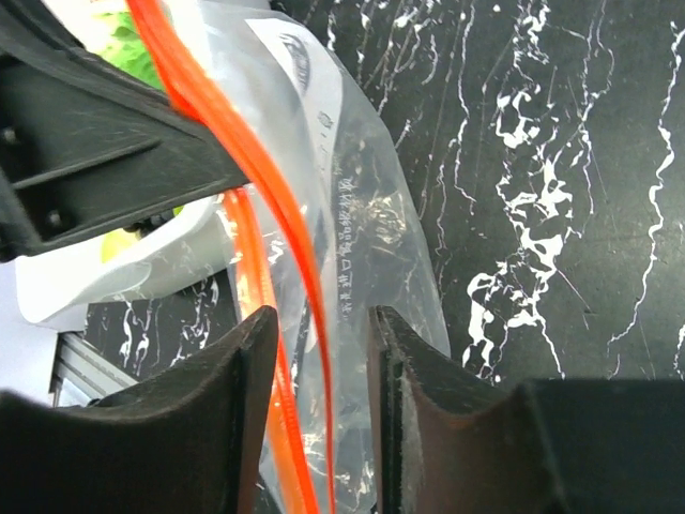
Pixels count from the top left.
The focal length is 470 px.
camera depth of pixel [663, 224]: 27.2 centimetres
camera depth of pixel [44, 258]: 47.9 centimetres
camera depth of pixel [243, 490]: 10.0 centimetres
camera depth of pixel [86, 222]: 17.0 centimetres
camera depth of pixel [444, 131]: 36.2 centimetres
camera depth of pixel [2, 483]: 3.7 centimetres
